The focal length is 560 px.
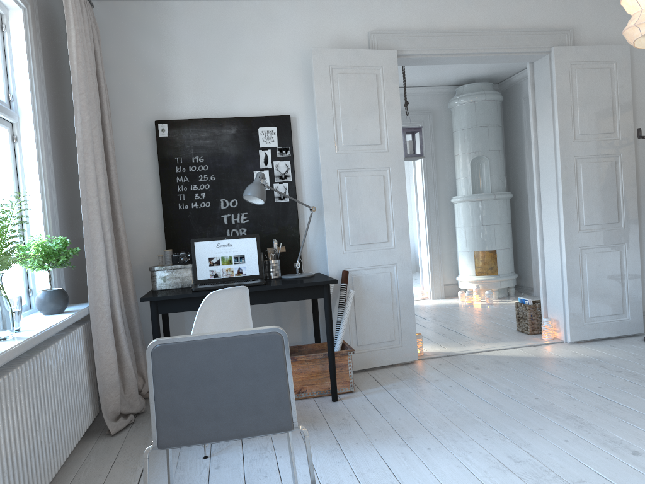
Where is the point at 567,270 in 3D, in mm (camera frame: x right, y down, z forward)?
(1940, 146, 4427)

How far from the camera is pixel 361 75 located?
13.3ft

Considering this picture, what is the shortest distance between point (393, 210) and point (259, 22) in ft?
5.49

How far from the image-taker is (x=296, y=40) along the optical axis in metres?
4.08

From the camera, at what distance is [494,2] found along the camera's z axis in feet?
14.2

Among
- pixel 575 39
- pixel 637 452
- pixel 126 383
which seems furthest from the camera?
pixel 575 39

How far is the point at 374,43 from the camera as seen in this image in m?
4.15

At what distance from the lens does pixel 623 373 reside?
360 cm

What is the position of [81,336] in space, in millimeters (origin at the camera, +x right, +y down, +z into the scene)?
(-1296, 451, 3004)

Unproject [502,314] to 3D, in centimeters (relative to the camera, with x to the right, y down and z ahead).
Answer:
(195, 67, 603)

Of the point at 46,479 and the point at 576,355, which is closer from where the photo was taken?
the point at 46,479

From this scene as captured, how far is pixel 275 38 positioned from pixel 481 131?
3.73 metres

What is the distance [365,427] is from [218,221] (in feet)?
5.89

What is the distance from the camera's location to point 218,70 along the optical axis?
3990 millimetres

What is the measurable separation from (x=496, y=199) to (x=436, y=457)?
496 centimetres

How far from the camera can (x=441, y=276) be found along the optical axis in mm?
7482

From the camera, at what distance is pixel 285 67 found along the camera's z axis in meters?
4.07

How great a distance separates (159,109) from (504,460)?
3.11 metres

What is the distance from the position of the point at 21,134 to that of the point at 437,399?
277 centimetres

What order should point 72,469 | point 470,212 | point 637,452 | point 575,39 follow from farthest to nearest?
point 470,212 → point 575,39 → point 72,469 → point 637,452

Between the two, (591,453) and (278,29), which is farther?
(278,29)

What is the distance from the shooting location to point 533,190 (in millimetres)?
6932

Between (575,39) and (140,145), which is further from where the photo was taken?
(575,39)
